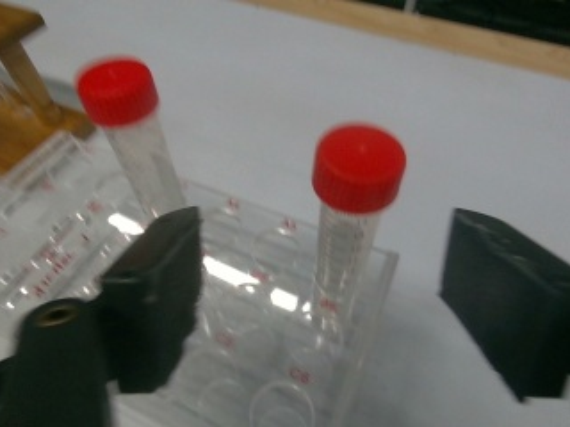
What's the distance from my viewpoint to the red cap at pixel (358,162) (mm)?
85
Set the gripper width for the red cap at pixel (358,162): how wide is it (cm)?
1.9
